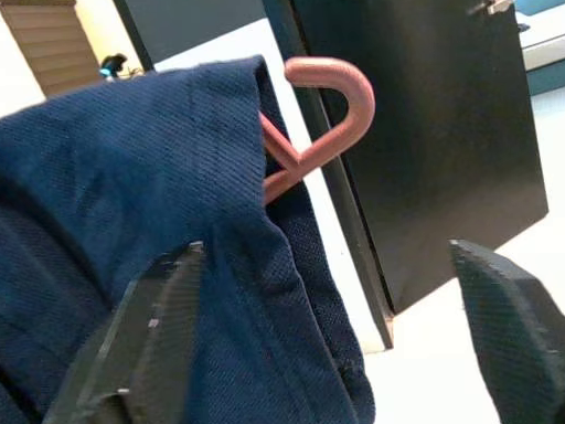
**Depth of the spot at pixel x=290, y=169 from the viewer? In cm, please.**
~12.1cm.

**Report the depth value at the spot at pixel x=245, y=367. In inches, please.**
~4.8in.

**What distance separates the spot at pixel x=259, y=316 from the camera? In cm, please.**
~11.5cm.

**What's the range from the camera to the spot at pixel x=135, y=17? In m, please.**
~0.972m.

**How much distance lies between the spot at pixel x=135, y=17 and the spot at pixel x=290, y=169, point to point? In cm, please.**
~100.5cm.

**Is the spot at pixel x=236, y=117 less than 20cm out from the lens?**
Yes.

